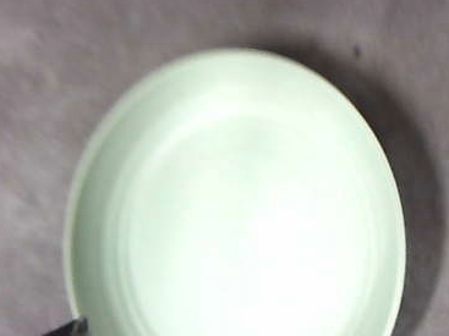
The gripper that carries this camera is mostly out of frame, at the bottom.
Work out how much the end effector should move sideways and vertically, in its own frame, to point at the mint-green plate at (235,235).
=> Left 28 mm, down 40 mm.
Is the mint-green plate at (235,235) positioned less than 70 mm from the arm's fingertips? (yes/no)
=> No.
